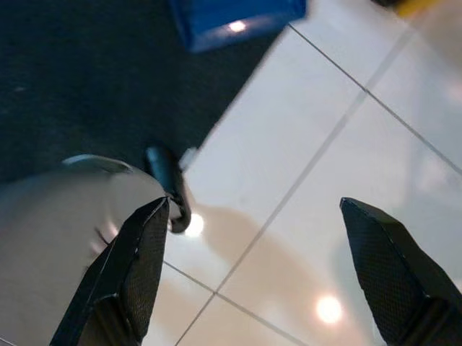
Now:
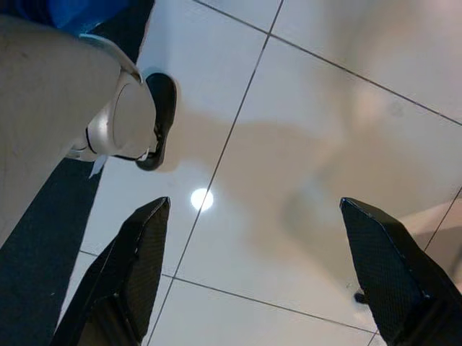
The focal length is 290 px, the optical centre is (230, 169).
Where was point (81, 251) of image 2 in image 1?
hidden
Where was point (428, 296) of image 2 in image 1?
on the gripper
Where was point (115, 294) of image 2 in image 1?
on the gripper
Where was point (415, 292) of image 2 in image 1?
on the gripper
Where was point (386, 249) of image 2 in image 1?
on the gripper
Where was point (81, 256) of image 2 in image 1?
hidden
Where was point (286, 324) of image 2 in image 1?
out of view
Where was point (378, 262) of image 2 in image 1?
on the gripper
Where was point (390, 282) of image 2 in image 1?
on the gripper
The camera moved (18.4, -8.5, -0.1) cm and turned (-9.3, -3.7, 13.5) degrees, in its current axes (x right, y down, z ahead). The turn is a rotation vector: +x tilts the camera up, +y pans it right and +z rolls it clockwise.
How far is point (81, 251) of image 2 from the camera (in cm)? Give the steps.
Match in image 1: hidden, so can't triangulate
Depth: about 65.2 cm
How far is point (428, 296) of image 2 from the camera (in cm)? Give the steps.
Match in image 1: it moves with the camera, so can't triangulate
Depth: about 6.6 cm
